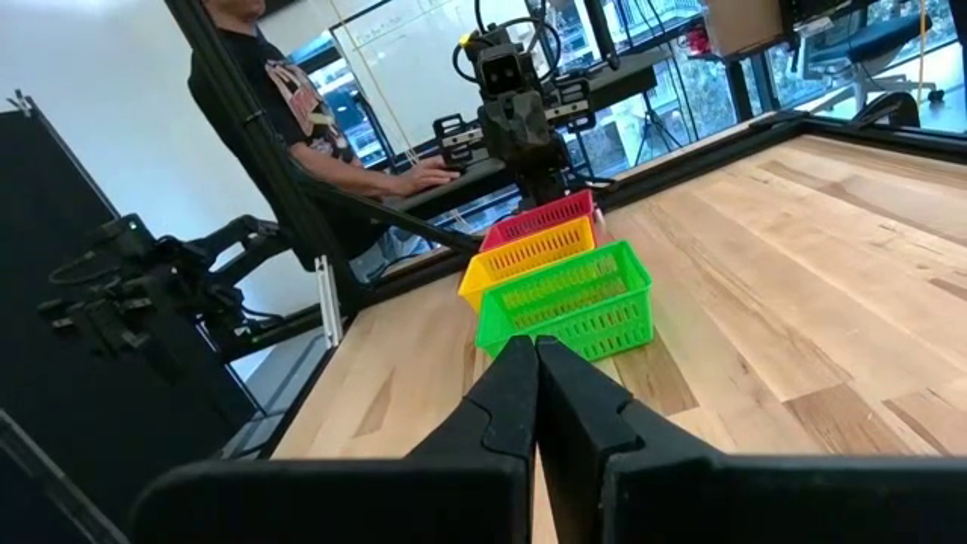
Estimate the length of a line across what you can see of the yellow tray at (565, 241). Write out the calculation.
Actual size ≈ 17.9 cm
Edge pixels: (460, 293), (590, 221)
Size in the image = √((590 − 460)² + (293 − 221)²) = 149 px
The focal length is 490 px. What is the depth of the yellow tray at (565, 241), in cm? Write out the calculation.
Depth = focal length × actual size / size in the image = 490 × 17.9 / 149 = 58.9 cm
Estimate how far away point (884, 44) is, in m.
2.63
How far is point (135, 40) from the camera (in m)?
2.93
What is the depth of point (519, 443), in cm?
6.1
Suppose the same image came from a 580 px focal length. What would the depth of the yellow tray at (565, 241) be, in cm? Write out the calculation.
Depth = focal length × actual size / size in the image = 580 × 17.9 / 149 = 69.7 cm
